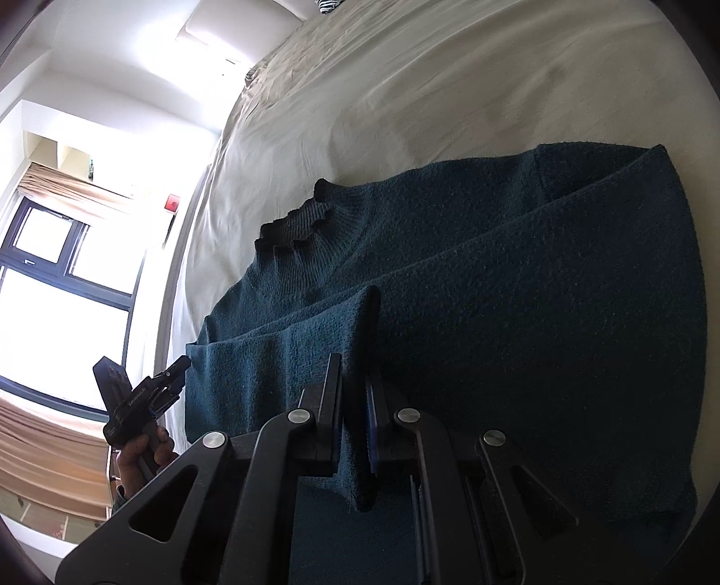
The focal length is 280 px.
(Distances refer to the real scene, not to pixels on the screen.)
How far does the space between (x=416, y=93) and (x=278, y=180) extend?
176mm

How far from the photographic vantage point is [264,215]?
11.02 inches

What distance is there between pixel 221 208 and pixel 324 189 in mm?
307

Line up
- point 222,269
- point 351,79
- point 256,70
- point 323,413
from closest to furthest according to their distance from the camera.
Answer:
point 323,413 → point 351,79 → point 222,269 → point 256,70

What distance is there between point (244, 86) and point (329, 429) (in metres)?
1.687

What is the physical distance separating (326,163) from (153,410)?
34.4cm

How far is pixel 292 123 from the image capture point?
0.320 metres

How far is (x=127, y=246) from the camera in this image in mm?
1928

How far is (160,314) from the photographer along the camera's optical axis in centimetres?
117.4

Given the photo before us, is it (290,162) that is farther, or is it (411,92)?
(290,162)

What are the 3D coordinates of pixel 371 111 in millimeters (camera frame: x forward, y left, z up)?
(198, -14, 145)

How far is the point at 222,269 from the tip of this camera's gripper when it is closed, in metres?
0.268

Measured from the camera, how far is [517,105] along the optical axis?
11.2 centimetres

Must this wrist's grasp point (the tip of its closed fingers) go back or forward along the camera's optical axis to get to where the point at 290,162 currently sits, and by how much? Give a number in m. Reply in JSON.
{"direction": "forward", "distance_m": 0.147}

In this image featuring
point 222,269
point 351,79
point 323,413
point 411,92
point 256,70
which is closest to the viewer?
point 323,413

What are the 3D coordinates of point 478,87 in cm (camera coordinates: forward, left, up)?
(13.1, -7.9, 12.7)

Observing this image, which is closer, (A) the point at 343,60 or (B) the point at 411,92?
(B) the point at 411,92

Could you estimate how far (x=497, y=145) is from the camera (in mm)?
119

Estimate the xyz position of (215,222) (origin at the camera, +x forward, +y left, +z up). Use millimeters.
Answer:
(427, 238, 111)

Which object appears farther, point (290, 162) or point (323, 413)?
point (290, 162)

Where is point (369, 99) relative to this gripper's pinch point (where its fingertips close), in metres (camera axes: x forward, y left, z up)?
(0.076, -0.012, 0.202)

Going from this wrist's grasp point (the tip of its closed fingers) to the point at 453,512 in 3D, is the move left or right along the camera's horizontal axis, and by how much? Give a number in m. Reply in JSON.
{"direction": "right", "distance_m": 0.019}

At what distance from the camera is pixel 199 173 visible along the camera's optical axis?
1.692 meters

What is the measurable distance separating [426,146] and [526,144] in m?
0.063

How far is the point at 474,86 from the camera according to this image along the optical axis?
13.3 centimetres

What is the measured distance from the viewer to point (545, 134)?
3.94 inches

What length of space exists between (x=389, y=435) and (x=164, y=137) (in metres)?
2.306
